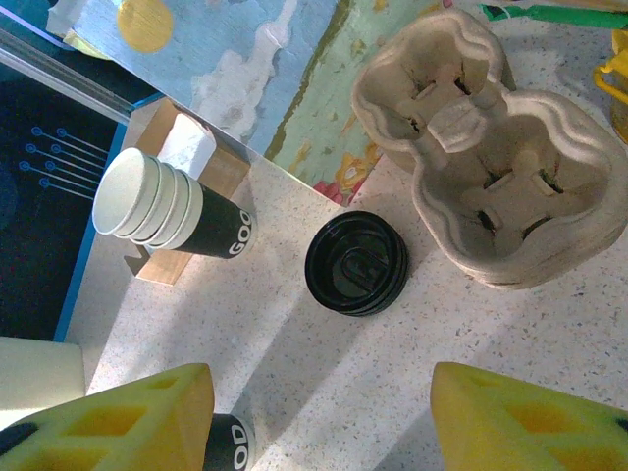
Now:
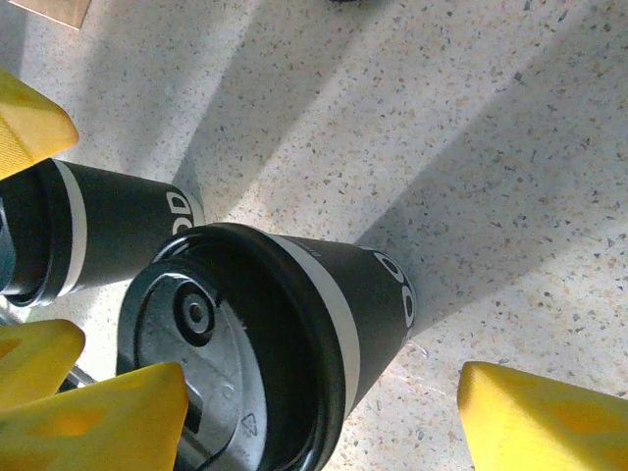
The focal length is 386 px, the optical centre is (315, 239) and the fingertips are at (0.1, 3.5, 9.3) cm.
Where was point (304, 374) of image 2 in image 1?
out of view
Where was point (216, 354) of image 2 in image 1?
out of view
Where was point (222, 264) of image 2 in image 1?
out of view
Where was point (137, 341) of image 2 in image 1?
out of view
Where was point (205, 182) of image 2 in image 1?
[258, 413]
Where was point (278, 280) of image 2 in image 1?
out of view
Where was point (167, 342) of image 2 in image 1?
out of view
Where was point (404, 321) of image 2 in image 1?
out of view
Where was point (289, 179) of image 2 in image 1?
[319, 421]
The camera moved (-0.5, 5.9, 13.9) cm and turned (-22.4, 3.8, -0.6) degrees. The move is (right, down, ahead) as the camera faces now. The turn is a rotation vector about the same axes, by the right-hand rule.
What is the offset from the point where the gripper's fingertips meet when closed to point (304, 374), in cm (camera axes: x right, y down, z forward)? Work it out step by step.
Match in image 1: out of view, so can't triangulate
Estimated depth ≈ 10.1 cm
Right of the camera = (x − centre x) × depth ÷ focal length = (304 − 315) × 10.1 ÷ 386 = -0.3 cm
Down from the camera = (y − centre y) × depth ÷ focal length = (374 − 239) × 10.1 ÷ 386 = 3.5 cm
Offset = (right, down, depth) − fingertips = (-0.3, 3.5, 10.1) − (0.1, 3.5, 9.3) = (-0.4, 0.0, 0.8) cm
Between the fingers? maybe
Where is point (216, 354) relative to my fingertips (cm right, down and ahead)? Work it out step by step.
Match in image 1: out of view, so can't triangulate
Estimated depth ≈ 10.5 cm
Right of the camera = (x − centre x) × depth ÷ focal length = (216 − 315) × 10.5 ÷ 386 = -2.7 cm
Down from the camera = (y − centre y) × depth ÷ focal length = (354 − 239) × 10.5 ÷ 386 = 3.1 cm
Offset = (right, down, depth) − fingertips = (-2.7, 3.1, 10.5) − (0.1, 3.5, 9.3) = (-2.8, -0.4, 1.2) cm
Between the fingers? maybe
